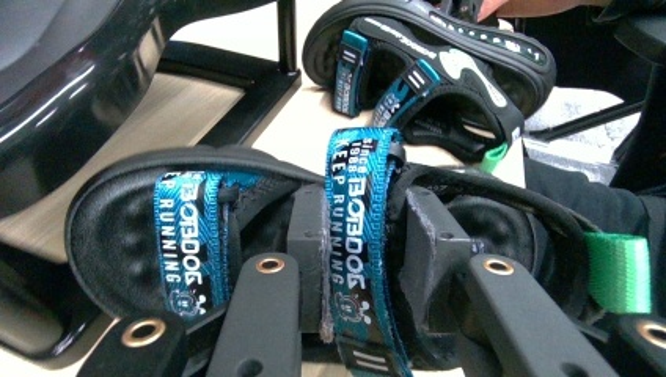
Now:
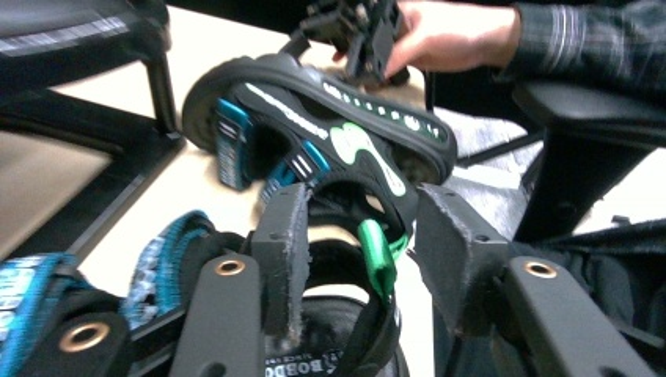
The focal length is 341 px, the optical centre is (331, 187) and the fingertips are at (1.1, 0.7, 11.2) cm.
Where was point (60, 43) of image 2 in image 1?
out of view
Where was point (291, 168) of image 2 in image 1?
[406, 82]
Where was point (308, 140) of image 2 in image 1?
[421, 59]
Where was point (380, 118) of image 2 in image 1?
[482, 43]
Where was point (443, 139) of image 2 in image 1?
[543, 62]
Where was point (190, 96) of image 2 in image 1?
[312, 33]
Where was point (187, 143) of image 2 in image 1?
[302, 82]
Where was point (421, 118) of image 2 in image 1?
[522, 42]
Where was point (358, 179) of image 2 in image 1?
[464, 92]
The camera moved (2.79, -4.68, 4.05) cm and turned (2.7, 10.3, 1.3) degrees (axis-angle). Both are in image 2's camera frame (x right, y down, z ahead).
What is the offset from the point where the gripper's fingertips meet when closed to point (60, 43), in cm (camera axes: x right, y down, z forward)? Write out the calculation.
Match in image 1: out of view, so can't triangulate
Depth ≈ 13.6 cm
Right of the camera = (x - centre x) × depth / focal length = (60 - 331) × 13.6 / 341 = -10.8 cm
Down from the camera = (y - centre y) × depth / focal length = (43 - 187) × 13.6 / 341 = -5.7 cm
From the fingertips = (right, down, depth) - fingertips = (-10.8, -5.7, 13.6) - (1.1, 0.7, 11.2) = (-11.9, -6.4, 2.4) cm
Is that point where the fingertips would close? no
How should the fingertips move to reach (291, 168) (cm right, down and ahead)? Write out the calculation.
Match in image 1: (406, 82)
Lens distortion: small
Corrected for the turn = (406, 82) rotated by (-2.7, -10.3, -1.3) degrees = (341, 101)
Disparity in y = 101 - 168 = -67 px
Pixels from centre = 101 - 187 = -86 px
Depth = (focal length × move down - pixels from centre × move ahead) / disparity = (341 × (-4.68) - (-86) × 4.05) / (-67) = (-1595.88 - (-348.3)) / (-67) = -1247.58 / (-67) = 18.6 cm
Right of the camera = (x - centre x) × depth / focal length = (291 - 331) × 18.6 / 341 = -2.2 cm
Down from the camera = (y - centre y) × depth / focal length = (168 - 187) × 18.6 / 341 = -1.0 cm
From the fingertips = (right, down, depth) - fingertips = (-2.2, -1.0, 18.6) - (1.1, 0.7, 11.2) = (-3.3, -1.7, 7.4) cm
Is that point where the fingertips would close? no
